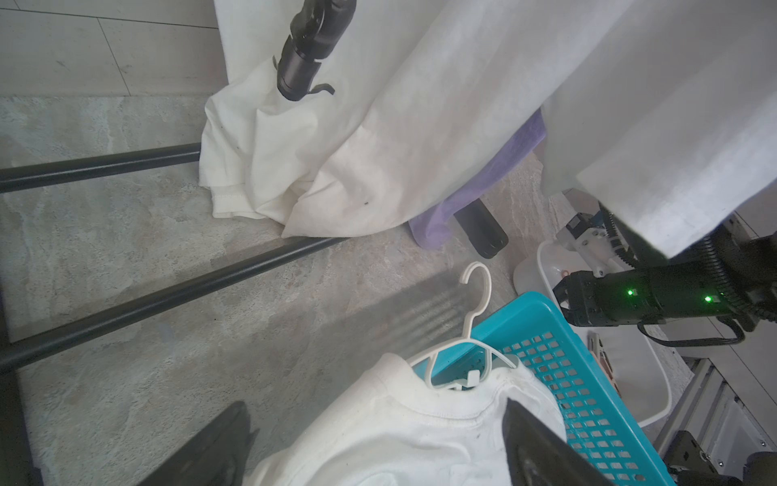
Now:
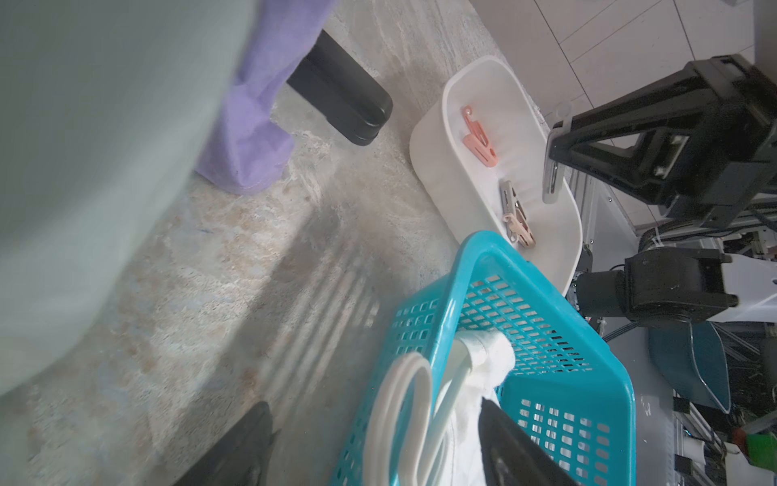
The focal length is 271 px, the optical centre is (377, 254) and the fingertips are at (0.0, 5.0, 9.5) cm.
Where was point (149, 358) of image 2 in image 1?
[361, 280]
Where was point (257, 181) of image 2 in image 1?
[428, 245]
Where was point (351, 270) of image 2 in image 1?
[455, 309]
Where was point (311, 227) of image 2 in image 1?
[442, 276]
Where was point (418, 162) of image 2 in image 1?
[517, 280]
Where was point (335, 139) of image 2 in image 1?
[470, 248]
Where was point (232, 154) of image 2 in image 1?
[427, 228]
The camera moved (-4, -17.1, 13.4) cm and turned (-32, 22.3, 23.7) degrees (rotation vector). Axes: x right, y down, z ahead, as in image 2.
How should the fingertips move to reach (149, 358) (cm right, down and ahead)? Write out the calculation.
In image 1: (361, 280)
Lens distortion: small
Without the rotation = (361, 280) rotated by (32, -22.3, -23.7) degrees = (218, 147)
Disparity in y = 147 - 358 = -211 px
Pixels from centre = 147 - 254 = -107 px
Depth = (focal length * move down - pixels from centre * move ahead) / disparity = (271 * (-17.1) - (-107) * 13.4) / (-211) = (-4634.1 - (-1433.8)) / (-211) = -3200.3 / (-211) = 15.2 cm
Right of the camera ~ -12.8 cm
Down from the camera ~ 5.4 cm
From the fingertips = (right, down, depth) - fingertips = (-12.8, 5.4, 15.2) - (0.0, 5.0, 9.5) = (-12.8, 0.4, 5.7) cm
Between the fingers? no
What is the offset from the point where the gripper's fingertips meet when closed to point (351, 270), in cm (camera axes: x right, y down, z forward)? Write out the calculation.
In image 1: (455, 309)
Lens distortion: small
Without the rotation = (455, 309) rotated by (32, -22.3, -23.7) degrees = (332, 140)
Disparity in y = 140 - 270 = -130 px
Pixels from centre = 140 - 254 = -114 px
Depth = (focal length * move down - pixels from centre * move ahead) / disparity = (271 * (-17.1) - (-114) * 13.4) / (-130) = (-4634.1 - (-1527.6)) / (-130) = -3106.5 / (-130) = 23.9 cm
Right of the camera = (x - centre x) * depth / focal length = (351 - 377) * 23.9 / 271 = -2.3 cm
Down from the camera = (y - centre y) * depth / focal length = (270 - 254) * 23.9 / 271 = 1.4 cm
From the fingertips = (right, down, depth) - fingertips = (-2.3, 1.4, 23.9) - (0.0, 5.0, 9.5) = (-2.3, -3.6, 14.4) cm
Between the fingers? no
